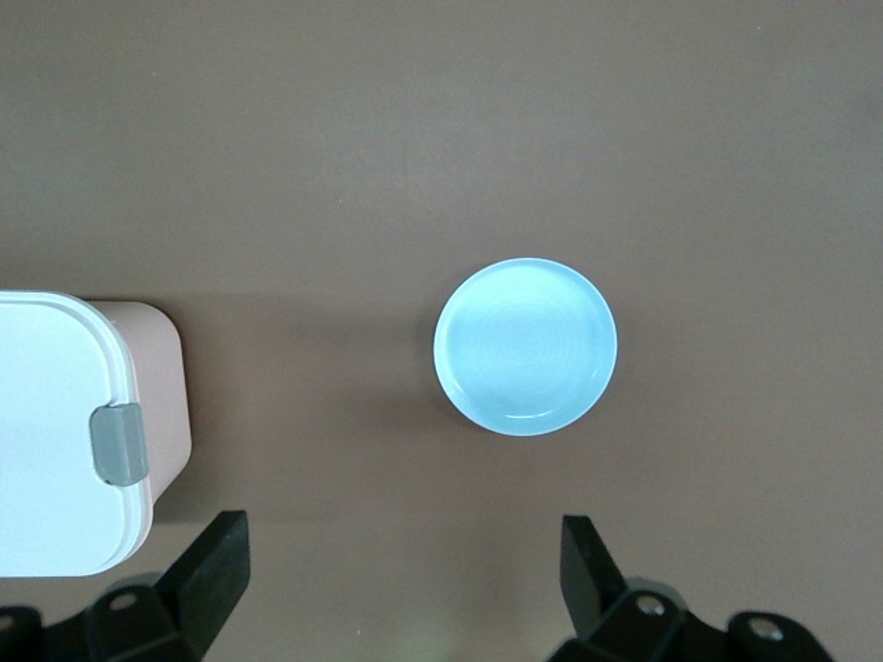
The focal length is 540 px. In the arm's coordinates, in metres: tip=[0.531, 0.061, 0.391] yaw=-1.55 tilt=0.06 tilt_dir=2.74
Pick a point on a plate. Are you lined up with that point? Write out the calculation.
Plate: pixel (526, 331)
Spot straight below the gripper: (440, 327)
Error right in the image ~ 0.088 m
Error up in the image ~ -0.007 m
Image right, in the arm's axes = (cos(yaw), sin(yaw)) = (cos(-1.55), sin(-1.55)) = (0.021, -1.000)
Image up, in the arm's axes = (-sin(yaw), cos(yaw)) = (1.000, 0.021)
Move = error right * image right + error up * image up = 0.088 * (0.021, -1.000) + (-0.007) * (1.000, 0.021) = (-0.005, -0.088) m
Goal = tip + move = (0.531, 0.061) + (-0.005, -0.088) = (0.526, -0.027) m
Length of the move = sqrt((-0.005)**2 + (-0.088)**2) = 0.088 m
Lined up (within 0.02 m)? 0.088 >= 0.02, so no
